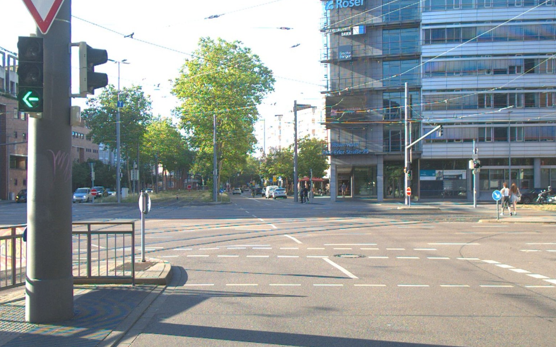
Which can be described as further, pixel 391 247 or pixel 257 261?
pixel 391 247

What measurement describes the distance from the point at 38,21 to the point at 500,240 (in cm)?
1475

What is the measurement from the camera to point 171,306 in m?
7.79

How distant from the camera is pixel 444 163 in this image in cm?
6185

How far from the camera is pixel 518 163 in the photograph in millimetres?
60097

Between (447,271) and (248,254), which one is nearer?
(447,271)

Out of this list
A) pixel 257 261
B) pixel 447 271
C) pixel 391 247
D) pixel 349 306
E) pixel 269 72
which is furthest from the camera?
pixel 269 72

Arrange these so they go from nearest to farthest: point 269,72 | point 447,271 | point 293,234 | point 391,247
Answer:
point 447,271
point 391,247
point 293,234
point 269,72

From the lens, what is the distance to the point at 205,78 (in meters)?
66.0

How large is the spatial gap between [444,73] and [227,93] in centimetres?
2465

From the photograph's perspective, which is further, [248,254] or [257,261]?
[248,254]

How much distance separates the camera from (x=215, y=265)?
1168 centimetres

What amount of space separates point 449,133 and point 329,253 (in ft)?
160

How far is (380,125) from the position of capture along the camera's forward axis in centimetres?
6251

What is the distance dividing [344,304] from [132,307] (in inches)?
112

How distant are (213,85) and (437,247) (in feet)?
178

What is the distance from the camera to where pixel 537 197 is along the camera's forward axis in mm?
49428

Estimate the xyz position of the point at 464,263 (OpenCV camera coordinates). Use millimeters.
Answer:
(3959, 1833, 12373)

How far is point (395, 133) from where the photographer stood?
6224cm

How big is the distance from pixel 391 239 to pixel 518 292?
863 centimetres

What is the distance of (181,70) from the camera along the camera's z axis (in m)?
71.5

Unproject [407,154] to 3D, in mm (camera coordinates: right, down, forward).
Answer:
(12890, -1845, 58097)

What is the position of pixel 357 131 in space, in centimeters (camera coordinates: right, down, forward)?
(865, -437, 6340)
